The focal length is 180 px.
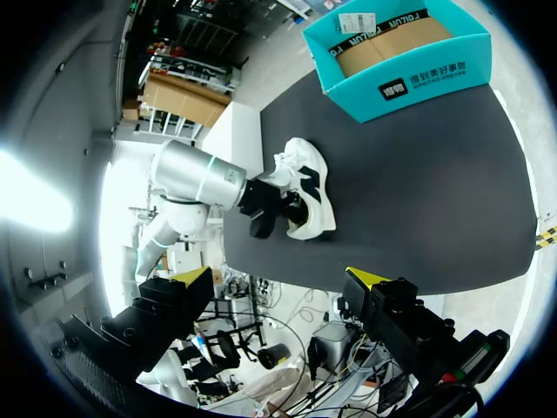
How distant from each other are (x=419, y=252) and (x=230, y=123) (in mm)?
723

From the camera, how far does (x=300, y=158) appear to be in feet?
1.555

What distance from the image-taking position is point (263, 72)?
2.336m

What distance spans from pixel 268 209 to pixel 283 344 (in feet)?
6.396

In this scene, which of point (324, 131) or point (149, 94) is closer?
point (324, 131)

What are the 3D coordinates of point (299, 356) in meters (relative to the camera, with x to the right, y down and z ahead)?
(0.205, 1.555, 1.412)

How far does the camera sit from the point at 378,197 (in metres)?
0.366

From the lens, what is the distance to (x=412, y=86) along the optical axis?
0.760ft

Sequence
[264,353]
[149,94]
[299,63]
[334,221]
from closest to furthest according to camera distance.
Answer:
[334,221] < [264,353] < [299,63] < [149,94]

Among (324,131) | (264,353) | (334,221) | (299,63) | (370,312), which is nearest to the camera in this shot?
(370,312)

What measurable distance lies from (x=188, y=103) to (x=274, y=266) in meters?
3.577

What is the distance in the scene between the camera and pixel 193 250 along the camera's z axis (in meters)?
3.900

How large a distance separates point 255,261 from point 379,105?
67.4 centimetres

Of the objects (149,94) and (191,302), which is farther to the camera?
(149,94)

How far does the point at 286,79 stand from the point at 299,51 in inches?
18.21

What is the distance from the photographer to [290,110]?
602 millimetres

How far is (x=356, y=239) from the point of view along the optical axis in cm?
40.2

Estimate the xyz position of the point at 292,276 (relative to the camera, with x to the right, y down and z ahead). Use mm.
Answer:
(41, 225, 552)

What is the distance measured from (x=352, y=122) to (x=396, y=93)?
16.1 centimetres

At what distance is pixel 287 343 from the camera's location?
1.562m

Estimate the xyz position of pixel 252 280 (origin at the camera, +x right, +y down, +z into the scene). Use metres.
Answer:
(-0.315, 0.879, 2.003)

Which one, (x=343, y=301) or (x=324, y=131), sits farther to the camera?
(x=343, y=301)

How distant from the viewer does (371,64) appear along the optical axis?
0.346m
